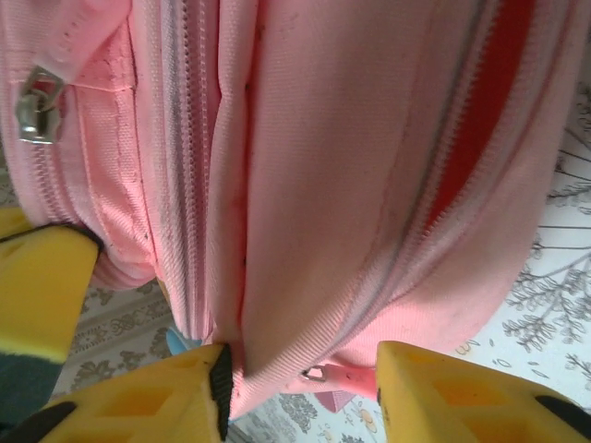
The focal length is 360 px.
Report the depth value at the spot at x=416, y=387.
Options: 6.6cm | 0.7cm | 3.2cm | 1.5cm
6.6cm

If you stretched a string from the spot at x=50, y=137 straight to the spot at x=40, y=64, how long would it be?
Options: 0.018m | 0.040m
0.018m

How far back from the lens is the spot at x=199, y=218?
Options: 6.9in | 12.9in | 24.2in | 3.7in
3.7in

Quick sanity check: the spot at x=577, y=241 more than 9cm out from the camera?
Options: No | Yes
Yes

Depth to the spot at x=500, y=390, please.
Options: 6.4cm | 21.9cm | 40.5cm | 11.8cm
6.4cm

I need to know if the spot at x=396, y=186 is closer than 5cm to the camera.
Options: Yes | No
No

